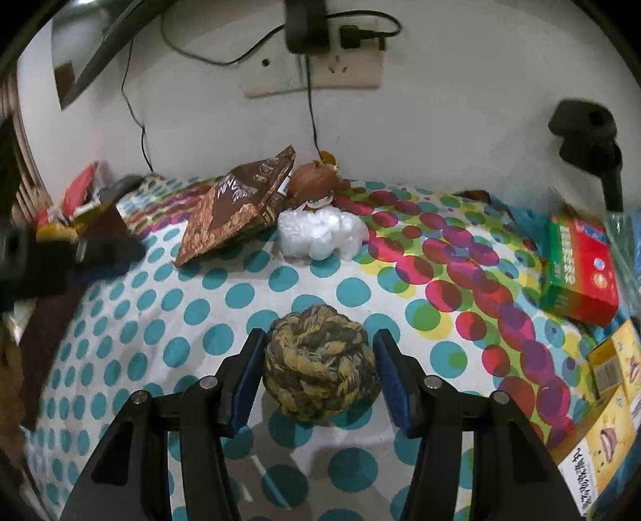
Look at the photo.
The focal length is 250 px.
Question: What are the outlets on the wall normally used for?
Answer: They supply electricity to devices that are plugged into them.

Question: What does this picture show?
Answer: A black two-fingered gripper is reaching around a mottled brown and black ball-shaped object on a table covered with a colourful dotted cloth.

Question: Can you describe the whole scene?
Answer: A table against a pale wall is covered with a white cloth printed with teal, red, purple and green dots. A dark gripper surrounds a mottled round object in the middle, with a shiny brown packet and a bundle of clear plastic behind it. Small colourful boxes sit along the right side, and cables hang from outlets on the wall.

Question: What margin of depth does the spot at pixel (363, 151) have over the point @ (317, 192)?
Answer: About 2.9 inches.

Question: When you look at this photo, can you tell me which of the two, the dotted cloth @ (168, 320) or the wall socket @ (317, 68), is positioned farther away from the camera that took it?
Answer: The wall socket.

